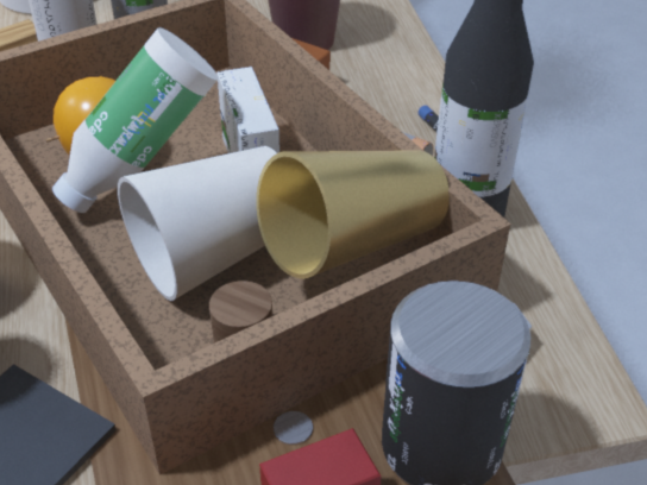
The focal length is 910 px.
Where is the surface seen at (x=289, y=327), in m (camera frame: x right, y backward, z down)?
(-0.020, -0.524, 0.049)

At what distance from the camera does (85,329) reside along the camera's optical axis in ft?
1.881

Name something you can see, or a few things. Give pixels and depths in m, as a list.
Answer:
- block (1,39): 0.867 m
- tile (10,448): 0.543 m
- can (452,385): 0.456 m
- coin (293,428): 0.560 m

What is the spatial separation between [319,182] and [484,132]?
14.8cm

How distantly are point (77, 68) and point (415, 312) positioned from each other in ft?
1.399

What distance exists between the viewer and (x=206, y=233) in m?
0.594

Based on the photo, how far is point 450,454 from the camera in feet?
1.627

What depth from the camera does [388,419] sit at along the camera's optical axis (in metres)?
0.517

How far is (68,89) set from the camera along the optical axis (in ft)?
2.332

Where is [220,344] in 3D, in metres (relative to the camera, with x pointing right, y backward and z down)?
(-0.058, -0.515, 0.058)

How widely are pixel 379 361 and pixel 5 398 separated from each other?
9.42 inches

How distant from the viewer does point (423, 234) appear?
2.185 ft

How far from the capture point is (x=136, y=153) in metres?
0.656

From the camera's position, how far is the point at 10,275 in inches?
26.12

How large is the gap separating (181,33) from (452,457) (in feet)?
1.564
